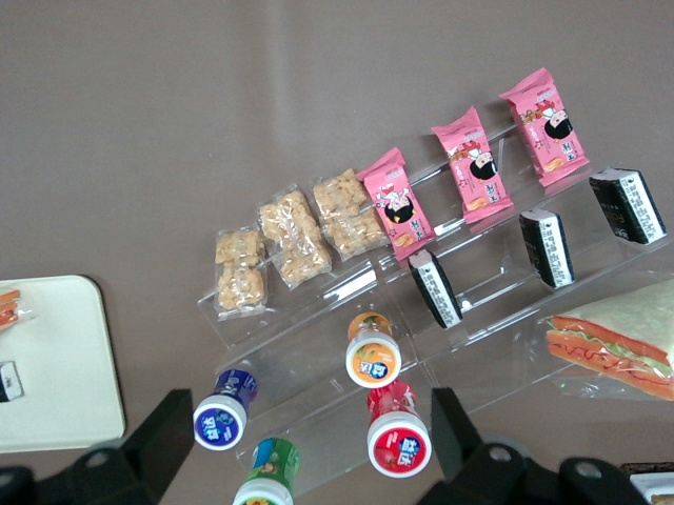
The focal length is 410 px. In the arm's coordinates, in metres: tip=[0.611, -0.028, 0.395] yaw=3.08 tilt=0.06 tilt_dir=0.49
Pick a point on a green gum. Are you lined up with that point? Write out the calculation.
Green gum: pixel (268, 473)
Spot straight below the gripper: (350, 250)
Gap right in the picture ≈ -0.076 m
Gap up in the picture ≈ -0.190 m
Picture right, in the arm's axes = (cos(yaw), sin(yaw)) = (cos(3.08), sin(3.08)) = (-0.998, 0.062)
Picture up, in the arm's axes = (-sin(yaw), cos(yaw)) = (-0.062, -0.998)
Move = gap right * picture right + gap up * picture up = -0.076 * (-0.998, 0.062) + (-0.190) * (-0.062, -0.998) = (0.088, 0.185) m
Target = tip + move = (0.611, -0.028) + (0.088, 0.185) = (0.699, 0.157) m
Length of the move = sqrt(0.088^2 + 0.185^2) = 0.205 m
Lined up (within 0.02 m)? 0.205 >= 0.02, so no
